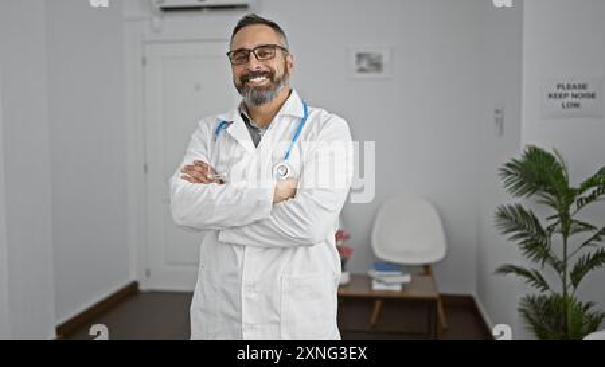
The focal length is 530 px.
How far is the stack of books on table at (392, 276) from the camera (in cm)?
253.7
